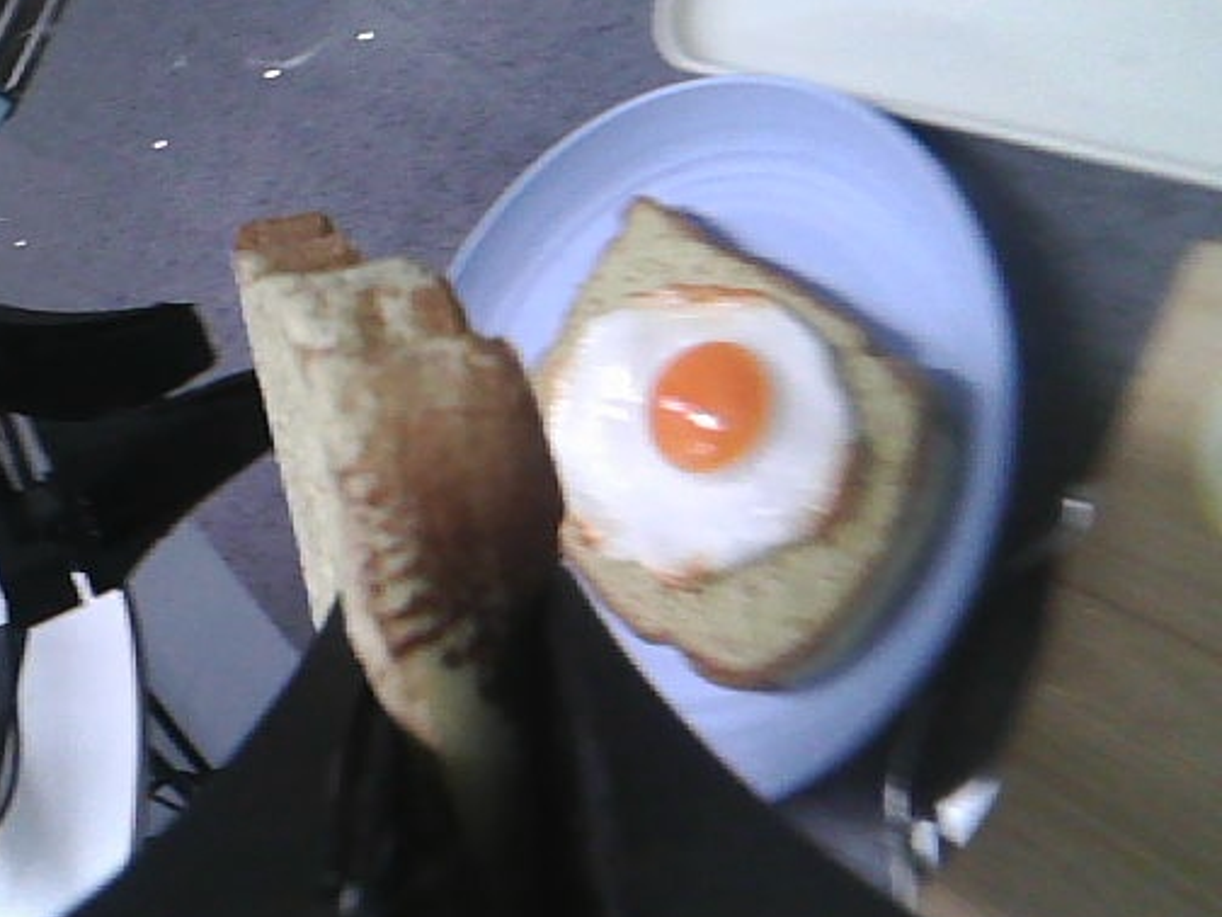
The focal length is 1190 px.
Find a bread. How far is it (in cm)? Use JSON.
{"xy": [415, 469], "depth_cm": 8.2}
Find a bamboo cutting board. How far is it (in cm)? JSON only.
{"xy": [1101, 840], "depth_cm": 24.3}
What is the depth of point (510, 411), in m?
0.09
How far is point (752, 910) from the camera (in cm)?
6.3
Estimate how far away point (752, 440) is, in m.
0.31
